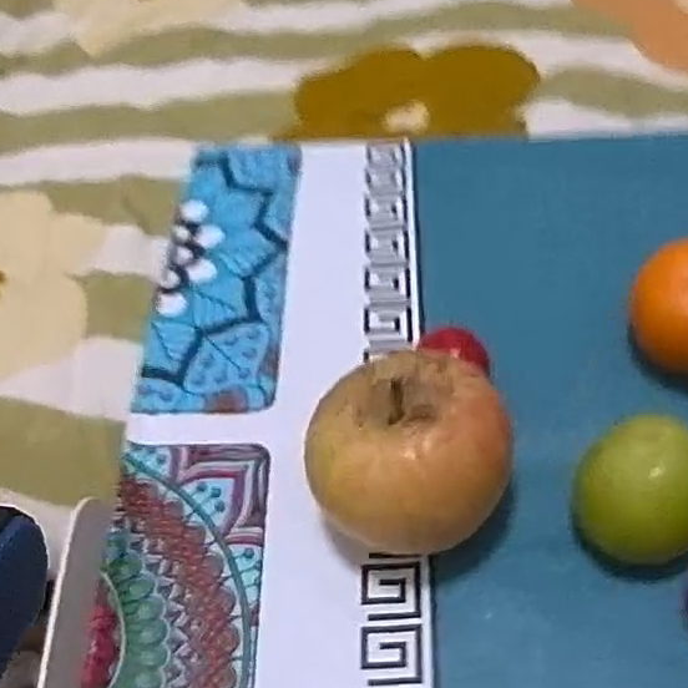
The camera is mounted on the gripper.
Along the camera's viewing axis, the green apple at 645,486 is 24.0 cm out.
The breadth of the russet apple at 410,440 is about 7.0 cm.
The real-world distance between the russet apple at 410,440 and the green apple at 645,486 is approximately 8.1 cm.
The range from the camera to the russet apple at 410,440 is 24.3 cm.
